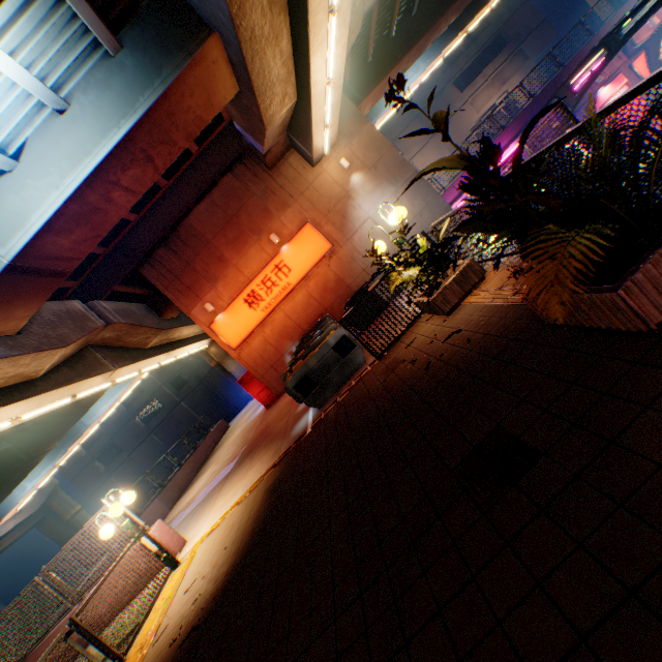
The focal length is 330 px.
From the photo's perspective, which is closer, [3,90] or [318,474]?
[318,474]

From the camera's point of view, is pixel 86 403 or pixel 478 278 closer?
pixel 478 278

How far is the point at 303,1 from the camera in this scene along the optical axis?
22.3 feet

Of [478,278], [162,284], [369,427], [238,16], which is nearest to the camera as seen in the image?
[369,427]

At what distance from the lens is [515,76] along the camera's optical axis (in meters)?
39.2

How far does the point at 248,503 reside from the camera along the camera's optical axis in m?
6.88

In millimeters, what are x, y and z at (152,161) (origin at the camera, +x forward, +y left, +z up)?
(8922, 4809, 4559)

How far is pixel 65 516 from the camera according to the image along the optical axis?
30.1m

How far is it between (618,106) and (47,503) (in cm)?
4267

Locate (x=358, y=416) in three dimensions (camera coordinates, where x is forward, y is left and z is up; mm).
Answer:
(5656, -468, -1458)

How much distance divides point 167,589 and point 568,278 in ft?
29.0

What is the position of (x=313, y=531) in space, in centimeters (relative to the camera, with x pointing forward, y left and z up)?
(394, 20, -238)

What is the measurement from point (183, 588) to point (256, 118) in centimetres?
1213

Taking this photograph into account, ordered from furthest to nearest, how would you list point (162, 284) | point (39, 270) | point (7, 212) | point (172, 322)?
point (172, 322) > point (162, 284) > point (39, 270) > point (7, 212)

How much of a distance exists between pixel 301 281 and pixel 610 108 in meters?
13.5

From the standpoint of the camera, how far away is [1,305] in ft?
28.0

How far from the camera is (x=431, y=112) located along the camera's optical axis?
3912 cm

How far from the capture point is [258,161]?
15.1 meters

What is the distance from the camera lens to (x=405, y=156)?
39469 millimetres

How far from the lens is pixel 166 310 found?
18.9 metres

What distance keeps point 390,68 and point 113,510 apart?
22861 mm

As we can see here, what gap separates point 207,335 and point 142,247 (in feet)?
41.9
